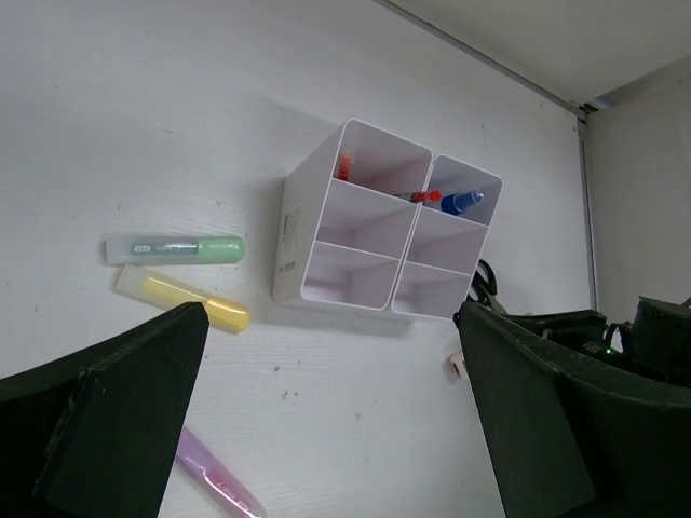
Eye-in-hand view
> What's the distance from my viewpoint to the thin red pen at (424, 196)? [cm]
around 37.9 centimeters
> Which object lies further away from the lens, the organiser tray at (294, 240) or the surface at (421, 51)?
the surface at (421, 51)
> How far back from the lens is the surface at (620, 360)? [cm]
around 42.4 centimeters
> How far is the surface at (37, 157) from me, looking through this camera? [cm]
around 34.1 centimeters
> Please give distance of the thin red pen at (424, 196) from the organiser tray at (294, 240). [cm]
around 12.7 centimeters
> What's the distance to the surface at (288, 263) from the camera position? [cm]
around 40.0 centimeters
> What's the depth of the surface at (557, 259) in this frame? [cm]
around 69.6 centimeters
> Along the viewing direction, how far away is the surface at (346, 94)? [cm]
around 51.7 centimeters
